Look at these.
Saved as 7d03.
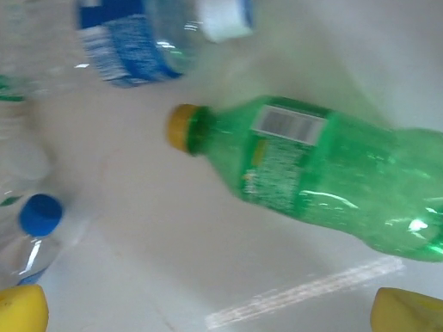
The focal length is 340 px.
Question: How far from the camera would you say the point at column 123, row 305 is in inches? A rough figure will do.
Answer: ~11 inches

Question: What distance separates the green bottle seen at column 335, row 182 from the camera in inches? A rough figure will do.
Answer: ~6 inches

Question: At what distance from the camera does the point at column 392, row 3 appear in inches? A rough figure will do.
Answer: ~7 inches

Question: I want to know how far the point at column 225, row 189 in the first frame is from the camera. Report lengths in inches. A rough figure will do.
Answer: ~9 inches

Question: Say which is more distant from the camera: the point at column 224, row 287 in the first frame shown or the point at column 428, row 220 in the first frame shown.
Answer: the point at column 224, row 287 in the first frame shown

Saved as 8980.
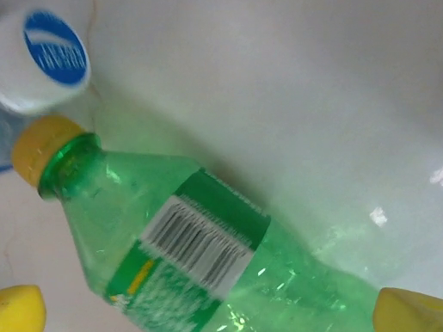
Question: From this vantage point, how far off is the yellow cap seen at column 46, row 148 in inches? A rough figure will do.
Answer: ~4 inches

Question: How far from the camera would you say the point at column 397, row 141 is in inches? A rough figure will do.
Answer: ~5 inches

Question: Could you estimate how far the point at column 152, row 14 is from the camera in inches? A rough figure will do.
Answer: ~5 inches

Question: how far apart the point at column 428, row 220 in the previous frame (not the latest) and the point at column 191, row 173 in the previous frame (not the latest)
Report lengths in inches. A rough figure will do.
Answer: ~6 inches

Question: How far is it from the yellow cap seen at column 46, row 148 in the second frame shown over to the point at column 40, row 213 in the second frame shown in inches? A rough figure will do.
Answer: ~4 inches

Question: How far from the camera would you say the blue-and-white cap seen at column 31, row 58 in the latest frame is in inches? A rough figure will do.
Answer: ~4 inches

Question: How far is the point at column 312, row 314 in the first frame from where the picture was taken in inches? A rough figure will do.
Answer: ~9 inches

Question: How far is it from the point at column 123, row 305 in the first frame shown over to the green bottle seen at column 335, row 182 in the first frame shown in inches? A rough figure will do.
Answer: ~9 inches

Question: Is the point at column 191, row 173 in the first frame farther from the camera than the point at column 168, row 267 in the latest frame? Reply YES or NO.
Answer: YES

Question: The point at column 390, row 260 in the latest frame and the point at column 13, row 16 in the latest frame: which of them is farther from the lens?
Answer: the point at column 390, row 260 in the latest frame

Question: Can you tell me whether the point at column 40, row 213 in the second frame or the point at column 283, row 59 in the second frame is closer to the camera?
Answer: the point at column 283, row 59 in the second frame

